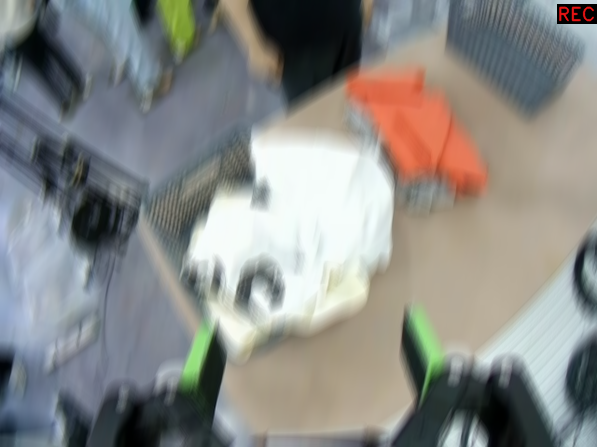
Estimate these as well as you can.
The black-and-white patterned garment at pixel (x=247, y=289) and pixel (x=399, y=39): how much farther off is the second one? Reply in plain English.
About 1.285m.
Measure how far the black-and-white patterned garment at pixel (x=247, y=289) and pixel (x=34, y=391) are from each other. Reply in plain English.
Estimated: 2.138m.
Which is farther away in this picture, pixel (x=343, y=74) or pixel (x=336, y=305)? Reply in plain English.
Pixel (x=343, y=74), by depth.
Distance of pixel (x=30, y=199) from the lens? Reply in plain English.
Roughly 1.970m.
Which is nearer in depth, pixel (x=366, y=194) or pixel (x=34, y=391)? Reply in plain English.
That would be pixel (x=366, y=194).
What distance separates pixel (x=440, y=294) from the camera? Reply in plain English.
0.514m or so.
